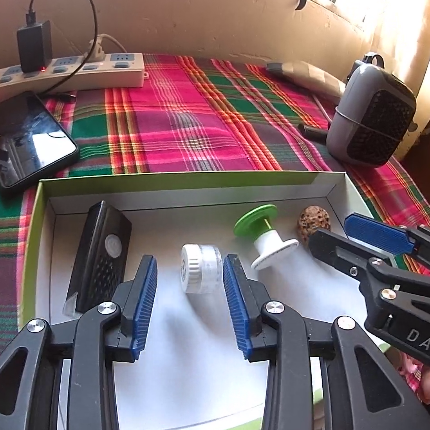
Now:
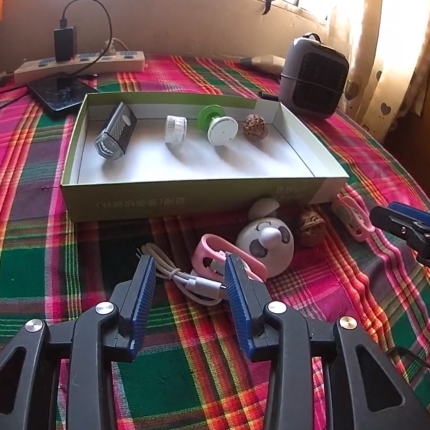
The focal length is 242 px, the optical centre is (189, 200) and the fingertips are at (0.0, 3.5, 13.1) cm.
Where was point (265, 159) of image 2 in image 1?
[323, 282]
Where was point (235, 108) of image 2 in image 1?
[287, 186]
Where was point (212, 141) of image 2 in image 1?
[257, 266]
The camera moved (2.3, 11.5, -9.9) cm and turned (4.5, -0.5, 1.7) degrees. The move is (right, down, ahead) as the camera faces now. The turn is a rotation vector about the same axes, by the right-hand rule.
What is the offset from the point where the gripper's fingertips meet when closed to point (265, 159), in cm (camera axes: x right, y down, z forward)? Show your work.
In image 1: (323, 282)
Lens distortion: too large to triangulate
Depth ≈ 24.8 cm
Right of the camera ≈ 8.1 cm
Down from the camera ≈ -4.4 cm
Offset = (right, down, depth) - fingertips = (8.1, -4.4, 24.8) - (0.0, 3.5, 13.1) = (8.1, -7.9, 11.7) cm
Between the fingers? no
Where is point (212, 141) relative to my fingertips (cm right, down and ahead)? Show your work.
In image 1: (257, 266)
Lens distortion: small
With the camera's turn undone = (257, 266) rotated by (-4.5, 0.5, -1.7) degrees = (263, 285)
Parallax in y = 285 - 141 = 144 px
Pixels from centre = 285 - 200 = 85 px
Depth = (focal length · move down - pixels from centre · move ahead) / parallax = (242 · 11.5 - 85 · (-9.9)) / 144 = (2783 - (-841.5)) / 144 = 3624.5 / 144 = 25.2 cm
Right of the camera ≈ 2.4 cm
Down from the camera ≈ -6.3 cm
Offset = (right, down, depth) - fingertips = (2.4, -6.3, 25.2) - (0.0, 3.5, 13.1) = (2.4, -9.8, 12.1) cm
Between the fingers? no
